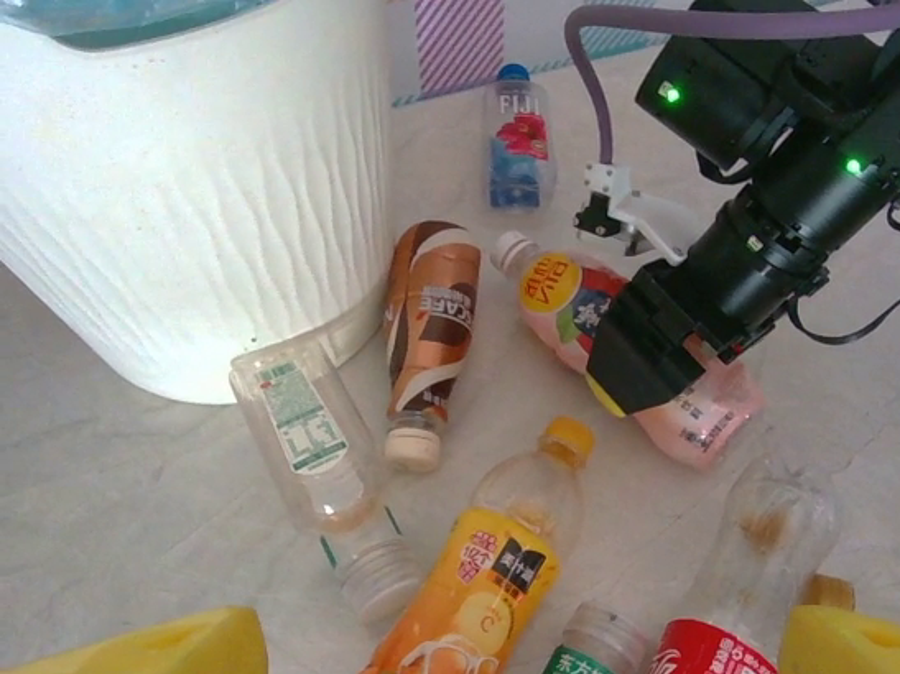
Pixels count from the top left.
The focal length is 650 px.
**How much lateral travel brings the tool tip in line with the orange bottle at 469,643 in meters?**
0.022 metres left

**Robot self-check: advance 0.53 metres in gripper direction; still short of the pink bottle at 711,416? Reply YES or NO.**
NO

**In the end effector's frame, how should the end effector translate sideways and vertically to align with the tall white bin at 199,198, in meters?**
0.131 metres left / 0.030 metres up

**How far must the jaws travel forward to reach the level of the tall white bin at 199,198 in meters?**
0.206 metres

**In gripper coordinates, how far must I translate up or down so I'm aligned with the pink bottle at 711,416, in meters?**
0.097 metres down

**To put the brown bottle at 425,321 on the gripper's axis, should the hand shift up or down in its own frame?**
down

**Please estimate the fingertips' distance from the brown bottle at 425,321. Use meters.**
0.322 metres

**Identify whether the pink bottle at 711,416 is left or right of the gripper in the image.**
right

